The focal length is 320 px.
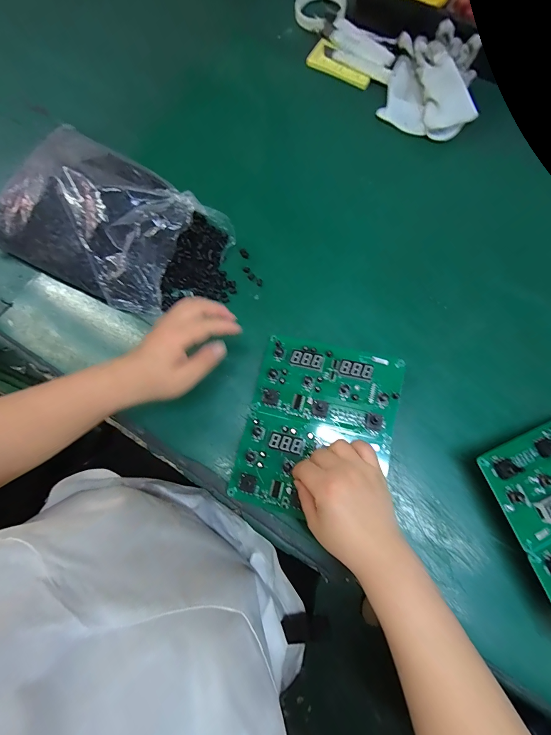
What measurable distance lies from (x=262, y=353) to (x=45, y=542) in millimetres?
275

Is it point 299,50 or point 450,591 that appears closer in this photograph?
point 450,591

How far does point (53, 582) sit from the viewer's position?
0.18 meters

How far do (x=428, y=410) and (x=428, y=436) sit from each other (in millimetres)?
31

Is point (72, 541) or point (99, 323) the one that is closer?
point (72, 541)

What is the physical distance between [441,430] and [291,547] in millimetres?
224

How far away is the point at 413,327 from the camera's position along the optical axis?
0.43 m

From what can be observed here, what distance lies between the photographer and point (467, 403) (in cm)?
39.5

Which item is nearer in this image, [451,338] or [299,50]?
[451,338]

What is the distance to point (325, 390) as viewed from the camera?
1.244 feet

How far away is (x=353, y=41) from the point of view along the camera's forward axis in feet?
1.75

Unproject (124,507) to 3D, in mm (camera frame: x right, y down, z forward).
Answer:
(-130, 120, 275)

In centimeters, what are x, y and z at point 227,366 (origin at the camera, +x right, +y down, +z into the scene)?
(-6.2, -0.1, 41.3)

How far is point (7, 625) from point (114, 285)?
0.33 meters

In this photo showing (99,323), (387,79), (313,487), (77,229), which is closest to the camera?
(313,487)

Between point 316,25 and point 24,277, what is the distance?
0.64m

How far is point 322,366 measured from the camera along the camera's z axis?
38.1 centimetres

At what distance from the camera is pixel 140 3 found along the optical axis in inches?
35.13

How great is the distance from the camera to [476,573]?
35.3 centimetres

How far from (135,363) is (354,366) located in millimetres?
237

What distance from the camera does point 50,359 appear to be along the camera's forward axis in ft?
1.36

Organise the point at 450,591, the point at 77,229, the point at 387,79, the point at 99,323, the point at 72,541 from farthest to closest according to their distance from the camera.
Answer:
the point at 387,79, the point at 99,323, the point at 77,229, the point at 450,591, the point at 72,541

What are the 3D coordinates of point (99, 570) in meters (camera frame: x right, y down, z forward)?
(-0.112, 0.129, 0.203)
